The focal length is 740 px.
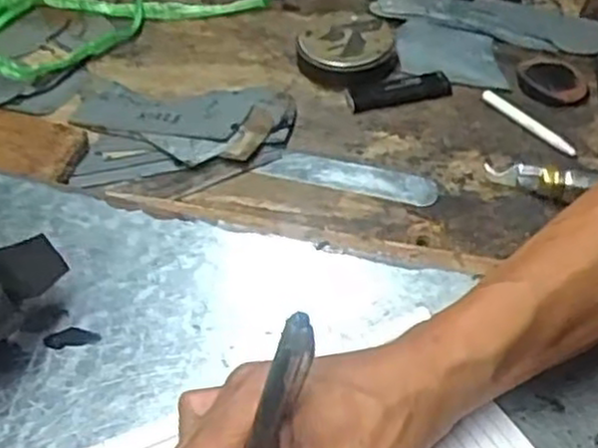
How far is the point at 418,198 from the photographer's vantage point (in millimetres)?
493

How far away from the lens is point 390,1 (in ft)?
2.285

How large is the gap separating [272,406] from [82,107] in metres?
0.375

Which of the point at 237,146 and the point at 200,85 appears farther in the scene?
the point at 200,85

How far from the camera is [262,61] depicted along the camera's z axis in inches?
23.84

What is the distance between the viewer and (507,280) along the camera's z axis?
1.053 ft

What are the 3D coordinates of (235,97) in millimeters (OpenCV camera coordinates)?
(-47, -95, 565)

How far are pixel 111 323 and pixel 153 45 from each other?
300mm

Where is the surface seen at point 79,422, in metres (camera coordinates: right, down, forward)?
(-0.107, 0.097, 0.364)

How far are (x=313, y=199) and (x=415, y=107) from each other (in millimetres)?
125

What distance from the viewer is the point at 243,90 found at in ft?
1.885

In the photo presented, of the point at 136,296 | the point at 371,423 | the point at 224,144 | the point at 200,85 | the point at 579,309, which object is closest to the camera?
the point at 371,423

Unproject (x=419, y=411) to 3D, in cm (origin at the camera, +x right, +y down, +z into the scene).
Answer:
(4.8, 7.5, 29.1)

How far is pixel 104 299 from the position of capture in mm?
417

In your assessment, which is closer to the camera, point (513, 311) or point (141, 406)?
point (513, 311)

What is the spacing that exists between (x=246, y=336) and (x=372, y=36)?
0.291m

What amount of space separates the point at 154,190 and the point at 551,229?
0.903ft

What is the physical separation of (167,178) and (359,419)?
0.278 m

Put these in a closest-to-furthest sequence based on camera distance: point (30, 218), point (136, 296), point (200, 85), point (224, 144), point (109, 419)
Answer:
point (109, 419) < point (136, 296) < point (30, 218) < point (224, 144) < point (200, 85)

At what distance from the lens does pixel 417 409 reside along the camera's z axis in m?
0.291

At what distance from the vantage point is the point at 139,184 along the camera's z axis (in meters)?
0.511

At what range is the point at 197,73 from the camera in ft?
1.961
